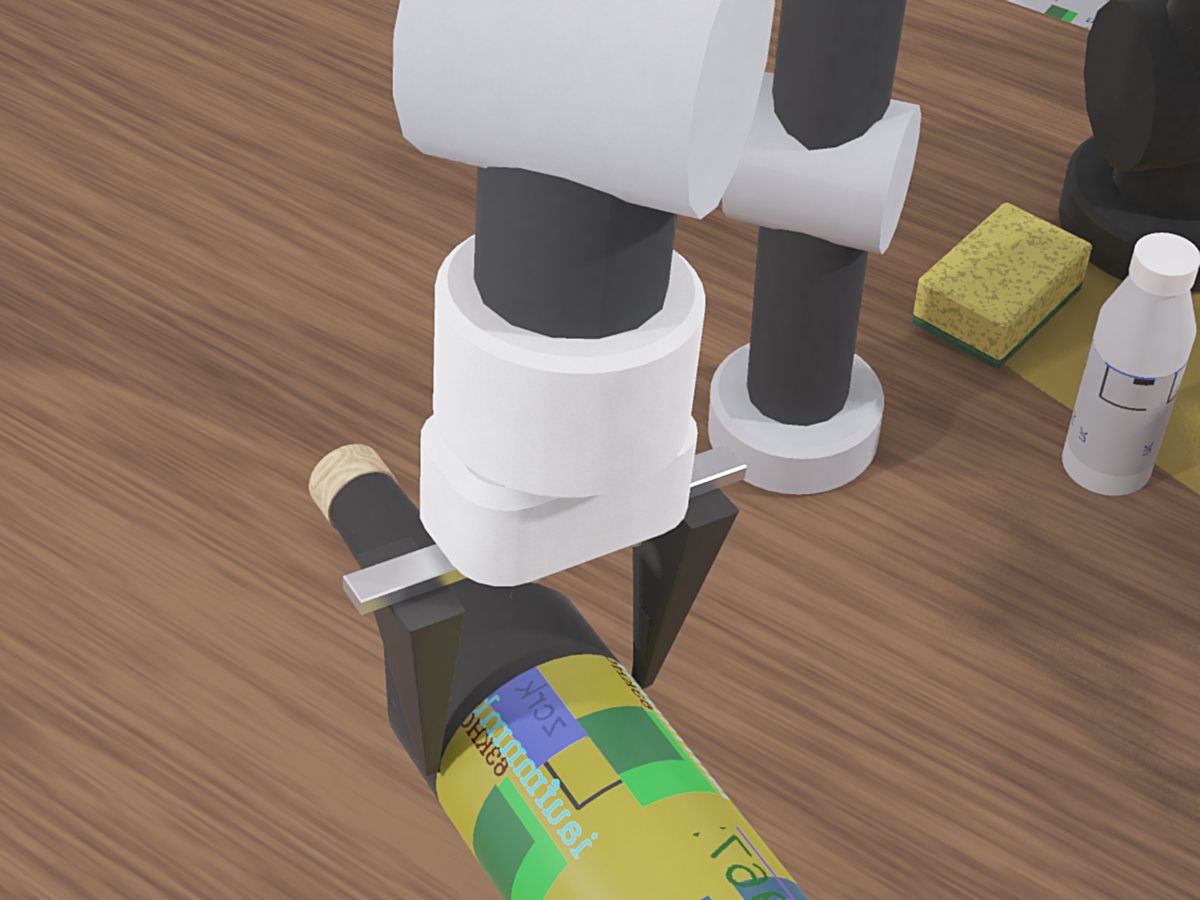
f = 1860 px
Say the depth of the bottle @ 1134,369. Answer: Its depth is about 89.5 cm.
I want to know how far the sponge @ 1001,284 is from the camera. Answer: Around 101.9 cm.
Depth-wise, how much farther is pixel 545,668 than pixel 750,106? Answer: Close to 12.1 cm.
